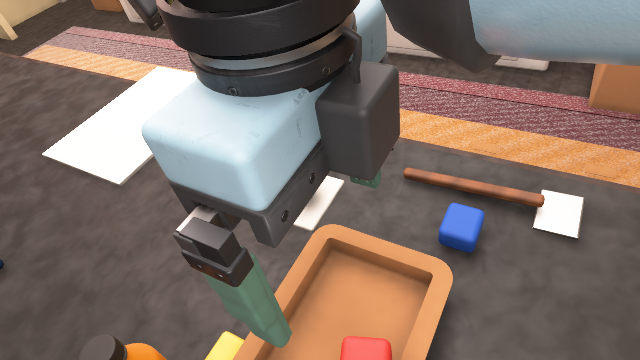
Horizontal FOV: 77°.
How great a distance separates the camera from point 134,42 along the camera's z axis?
10.084 ft

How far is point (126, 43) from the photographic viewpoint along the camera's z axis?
3100 millimetres

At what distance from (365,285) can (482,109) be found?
5.312 feet

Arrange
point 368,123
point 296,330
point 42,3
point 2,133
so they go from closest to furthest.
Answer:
1. point 368,123
2. point 296,330
3. point 2,133
4. point 42,3

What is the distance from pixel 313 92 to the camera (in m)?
0.14

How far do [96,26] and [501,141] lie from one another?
11.140ft

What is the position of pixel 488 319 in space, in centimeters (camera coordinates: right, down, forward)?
(19.7, 16.3, 47.5)

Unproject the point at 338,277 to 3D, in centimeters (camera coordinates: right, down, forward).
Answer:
(2.5, 13.0, 54.0)

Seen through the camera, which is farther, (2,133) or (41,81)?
(41,81)

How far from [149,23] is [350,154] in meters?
0.12

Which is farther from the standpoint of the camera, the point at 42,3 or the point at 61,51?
the point at 42,3

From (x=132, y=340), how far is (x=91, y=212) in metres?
0.28

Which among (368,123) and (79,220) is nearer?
(368,123)

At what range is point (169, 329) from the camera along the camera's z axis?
53.1cm

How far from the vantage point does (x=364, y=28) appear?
168mm

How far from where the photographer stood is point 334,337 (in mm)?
485

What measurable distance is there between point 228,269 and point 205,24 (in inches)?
3.32

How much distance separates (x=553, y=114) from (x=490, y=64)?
2.02 meters

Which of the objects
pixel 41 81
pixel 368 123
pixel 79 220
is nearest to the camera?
pixel 368 123

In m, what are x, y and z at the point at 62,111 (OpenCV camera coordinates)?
(-0.619, -0.165, 0.976)

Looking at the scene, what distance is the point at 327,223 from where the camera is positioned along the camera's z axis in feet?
2.00

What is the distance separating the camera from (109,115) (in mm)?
913

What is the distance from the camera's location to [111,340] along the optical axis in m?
0.39
